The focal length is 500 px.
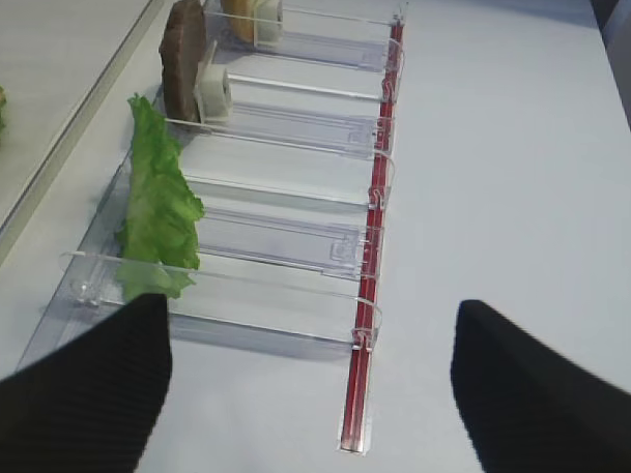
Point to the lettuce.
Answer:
(160,204)

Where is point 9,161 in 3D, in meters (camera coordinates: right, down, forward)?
(-0.218, -0.053, 0.364)

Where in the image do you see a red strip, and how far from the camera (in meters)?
(373,244), 0.342 meters

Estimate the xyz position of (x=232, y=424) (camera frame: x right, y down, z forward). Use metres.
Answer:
(-0.044, 0.100, 0.274)

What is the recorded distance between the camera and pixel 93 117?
0.399 m

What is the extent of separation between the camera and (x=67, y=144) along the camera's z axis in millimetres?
374

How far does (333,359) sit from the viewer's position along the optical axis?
0.971 feet

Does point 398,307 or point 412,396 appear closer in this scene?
point 412,396

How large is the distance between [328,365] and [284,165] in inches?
6.22

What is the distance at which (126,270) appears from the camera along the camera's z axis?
0.293 m

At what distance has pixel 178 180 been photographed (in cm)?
25.5

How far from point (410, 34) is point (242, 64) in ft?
0.544

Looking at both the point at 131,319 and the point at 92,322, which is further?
the point at 92,322

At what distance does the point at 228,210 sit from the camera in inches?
13.92

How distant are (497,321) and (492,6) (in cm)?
50.4

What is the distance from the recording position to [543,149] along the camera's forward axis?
402 mm

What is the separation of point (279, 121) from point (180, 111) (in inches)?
3.44

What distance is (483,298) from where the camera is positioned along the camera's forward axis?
323 millimetres
